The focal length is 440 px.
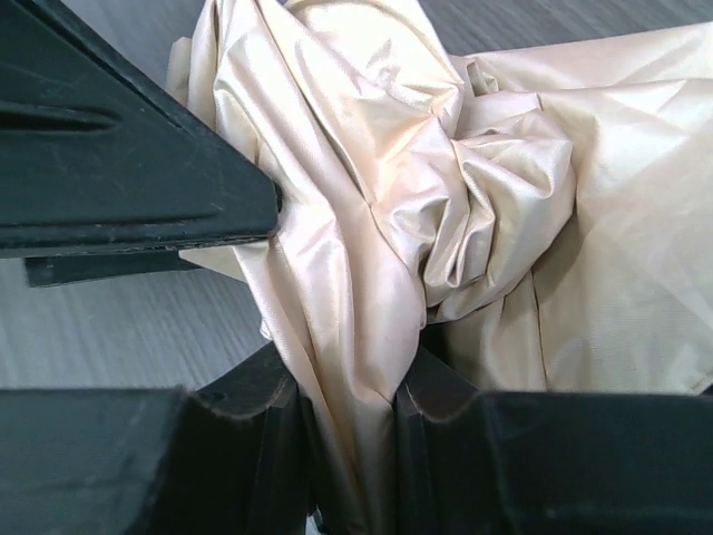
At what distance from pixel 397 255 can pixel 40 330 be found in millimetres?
207

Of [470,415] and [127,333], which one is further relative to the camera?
[127,333]

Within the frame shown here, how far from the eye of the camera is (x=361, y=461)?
0.291 feet

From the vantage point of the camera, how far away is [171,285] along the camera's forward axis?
19.7 centimetres

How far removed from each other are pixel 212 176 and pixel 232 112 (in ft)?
0.079

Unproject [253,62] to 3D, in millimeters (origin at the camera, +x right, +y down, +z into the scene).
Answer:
(-25, -50, 105)

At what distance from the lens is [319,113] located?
0.103 m

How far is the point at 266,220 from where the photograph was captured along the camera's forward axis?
0.094m

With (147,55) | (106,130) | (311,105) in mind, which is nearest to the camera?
(106,130)

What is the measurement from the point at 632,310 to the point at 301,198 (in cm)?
8.7

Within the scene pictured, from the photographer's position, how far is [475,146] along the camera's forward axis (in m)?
0.106

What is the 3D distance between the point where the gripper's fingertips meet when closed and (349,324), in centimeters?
6.0

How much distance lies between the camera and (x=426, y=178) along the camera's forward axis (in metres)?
0.097

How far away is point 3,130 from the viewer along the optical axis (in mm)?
74

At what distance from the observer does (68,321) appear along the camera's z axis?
21.1cm

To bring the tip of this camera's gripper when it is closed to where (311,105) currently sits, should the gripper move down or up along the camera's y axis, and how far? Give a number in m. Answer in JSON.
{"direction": "up", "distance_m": 0.056}

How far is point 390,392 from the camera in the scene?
89mm

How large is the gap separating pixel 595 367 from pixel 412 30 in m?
0.099

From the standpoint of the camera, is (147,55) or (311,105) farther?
(147,55)

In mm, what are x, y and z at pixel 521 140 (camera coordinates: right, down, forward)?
(39, -30, 104)

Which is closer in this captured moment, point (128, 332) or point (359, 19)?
point (359, 19)

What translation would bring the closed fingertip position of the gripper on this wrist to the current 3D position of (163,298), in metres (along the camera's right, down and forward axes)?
(-0.085, -0.004, 0.047)

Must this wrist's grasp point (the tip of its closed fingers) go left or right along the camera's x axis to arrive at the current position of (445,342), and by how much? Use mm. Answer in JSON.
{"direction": "right", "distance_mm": 29}

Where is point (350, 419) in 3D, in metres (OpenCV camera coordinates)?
(-0.002, 0.031, 0.089)

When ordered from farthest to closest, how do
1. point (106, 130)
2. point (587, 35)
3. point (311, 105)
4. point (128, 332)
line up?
point (128, 332)
point (587, 35)
point (311, 105)
point (106, 130)

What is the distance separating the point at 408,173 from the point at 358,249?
21 millimetres

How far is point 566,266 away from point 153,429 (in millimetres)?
113
